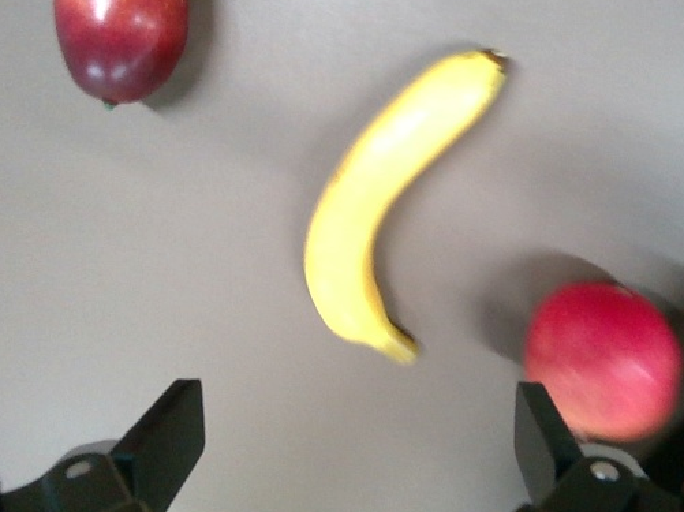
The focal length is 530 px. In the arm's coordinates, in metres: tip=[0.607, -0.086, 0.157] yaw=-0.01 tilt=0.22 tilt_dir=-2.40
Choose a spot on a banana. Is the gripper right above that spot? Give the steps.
Banana: at (447, 100)
Going straight down, the gripper lands at: (417, 249)
Gap right in the picture ≈ 0.019 m
Gap up in the picture ≈ 0.089 m
Picture right, in the arm's axes = (cos(yaw), sin(yaw)) = (cos(-0.01), sin(-0.01)) = (1.000, -0.010)
Picture up, in the arm's axes = (-sin(yaw), cos(yaw)) = (0.010, 1.000)
Move = gap right × picture right + gap up × picture up = 0.019 × (1.000, -0.010) + 0.089 × (0.010, 1.000) = (0.020, 0.089) m
New position = tip + move = (0.607, -0.086) + (0.020, 0.089) = (0.627, 0.003) m
Length of the move = √(0.020² + 0.089²) = 0.091 m
Lined up (within 0.02 m)? 0.091 ≥ 0.02, so no
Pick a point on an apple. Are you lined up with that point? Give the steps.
Apple: at (604, 352)
Going straight down, the gripper lands at: (417, 249)
Gap right in the picture ≈ 0.095 m
Gap up in the picture ≈ -0.027 m
Picture right, in the arm's axes = (cos(yaw), sin(yaw)) = (cos(-0.01), sin(-0.01)) = (1.000, -0.010)
Picture up, in the arm's axes = (-sin(yaw), cos(yaw)) = (0.010, 1.000)
Move = gap right × picture right + gap up × picture up = 0.095 × (1.000, -0.010) + (-0.027) × (0.010, 1.000) = (0.095, -0.028) m
New position = tip + move = (0.607, -0.086) + (0.095, -0.028) = (0.702, -0.114) m
Length of the move = √(0.095² + (-0.028)²) = 0.099 m
Lined up (within 0.02 m)? 0.099 ≥ 0.02, so no
